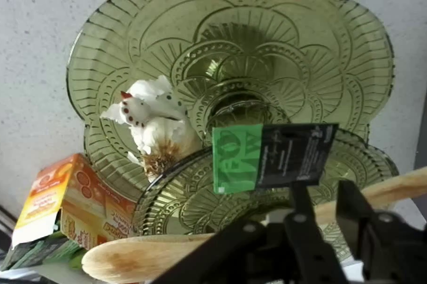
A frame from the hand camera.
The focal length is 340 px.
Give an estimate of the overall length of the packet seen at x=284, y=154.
My estimate is 0.077 meters.

